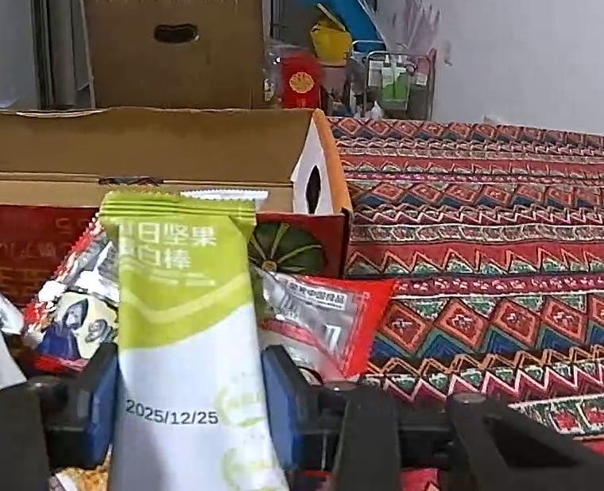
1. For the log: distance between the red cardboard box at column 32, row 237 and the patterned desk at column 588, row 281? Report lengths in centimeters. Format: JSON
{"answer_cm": 35.8}
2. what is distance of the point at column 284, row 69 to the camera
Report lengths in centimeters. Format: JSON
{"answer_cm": 188.7}
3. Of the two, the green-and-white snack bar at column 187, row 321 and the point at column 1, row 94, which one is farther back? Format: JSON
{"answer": "point at column 1, row 94"}
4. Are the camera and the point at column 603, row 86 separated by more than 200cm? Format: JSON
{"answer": false}
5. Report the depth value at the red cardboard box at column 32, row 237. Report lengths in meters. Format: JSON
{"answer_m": 0.280}
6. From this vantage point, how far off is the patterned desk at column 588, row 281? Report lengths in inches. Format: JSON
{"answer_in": 15.1}
